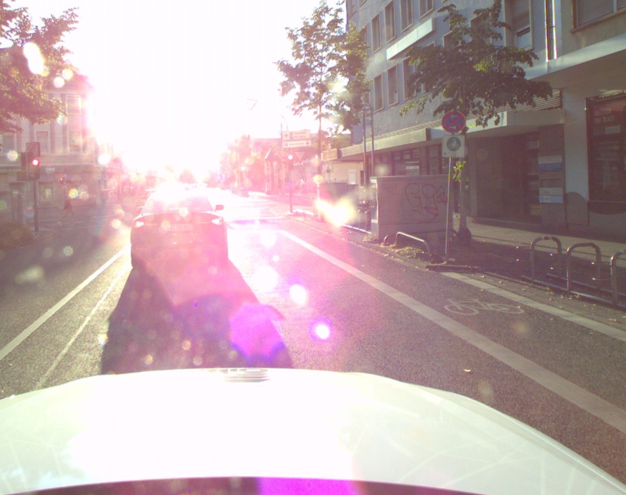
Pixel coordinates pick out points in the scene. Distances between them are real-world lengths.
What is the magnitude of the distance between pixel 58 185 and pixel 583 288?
43327mm

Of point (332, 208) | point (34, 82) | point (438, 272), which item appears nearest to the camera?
point (438, 272)

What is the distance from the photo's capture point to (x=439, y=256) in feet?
33.2

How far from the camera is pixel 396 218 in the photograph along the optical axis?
12947 mm

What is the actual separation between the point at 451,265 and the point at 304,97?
11929mm

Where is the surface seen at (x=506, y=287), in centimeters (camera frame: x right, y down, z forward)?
(266, 52, 770)

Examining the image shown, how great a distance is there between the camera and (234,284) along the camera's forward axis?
7.45 m

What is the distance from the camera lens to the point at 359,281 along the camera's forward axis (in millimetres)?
7825

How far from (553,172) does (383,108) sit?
11927mm

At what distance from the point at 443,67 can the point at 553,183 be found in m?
6.37

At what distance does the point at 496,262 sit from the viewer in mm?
9771

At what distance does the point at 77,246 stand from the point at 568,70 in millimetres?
12620

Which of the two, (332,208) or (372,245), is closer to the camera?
(372,245)

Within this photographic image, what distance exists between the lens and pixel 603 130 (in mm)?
12632

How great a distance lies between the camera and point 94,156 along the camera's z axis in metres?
42.4

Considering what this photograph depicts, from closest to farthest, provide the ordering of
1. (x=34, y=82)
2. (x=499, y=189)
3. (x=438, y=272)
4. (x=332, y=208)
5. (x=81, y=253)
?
(x=438, y=272) → (x=81, y=253) → (x=34, y=82) → (x=499, y=189) → (x=332, y=208)

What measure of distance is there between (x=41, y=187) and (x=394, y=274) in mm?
41097

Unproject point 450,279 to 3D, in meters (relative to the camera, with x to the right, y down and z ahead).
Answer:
(2.03, 0.45, 8.20)

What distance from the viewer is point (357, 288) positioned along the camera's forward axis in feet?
24.3

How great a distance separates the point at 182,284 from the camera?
24.4 feet

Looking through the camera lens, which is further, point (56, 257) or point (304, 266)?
point (56, 257)

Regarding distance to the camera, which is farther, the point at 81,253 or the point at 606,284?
the point at 81,253

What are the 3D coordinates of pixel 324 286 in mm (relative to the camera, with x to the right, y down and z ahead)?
(96, 555, 7411)
